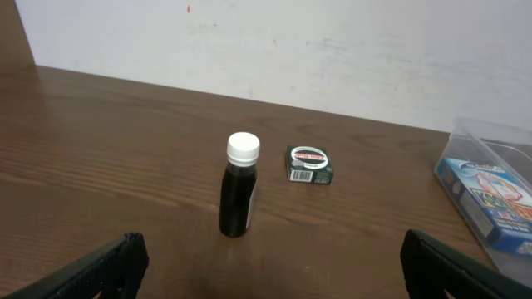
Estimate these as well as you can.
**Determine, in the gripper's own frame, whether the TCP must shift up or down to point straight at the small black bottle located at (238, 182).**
To aim directly at the small black bottle located at (238, 182), the end effector must shift, in its own frame, down.

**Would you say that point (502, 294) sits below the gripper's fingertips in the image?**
Yes.

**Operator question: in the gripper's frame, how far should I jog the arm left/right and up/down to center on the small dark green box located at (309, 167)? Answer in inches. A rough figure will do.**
Move the gripper 2 in right and 5 in down.

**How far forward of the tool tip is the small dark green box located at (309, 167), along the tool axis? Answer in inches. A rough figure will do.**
10 in forward.

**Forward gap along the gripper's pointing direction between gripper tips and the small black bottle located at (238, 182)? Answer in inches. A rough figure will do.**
Still 6 in.

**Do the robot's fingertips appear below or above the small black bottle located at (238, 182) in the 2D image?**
The robot's fingertips appear below the small black bottle located at (238, 182) in the 2D image.

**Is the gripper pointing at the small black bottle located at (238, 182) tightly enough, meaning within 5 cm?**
no

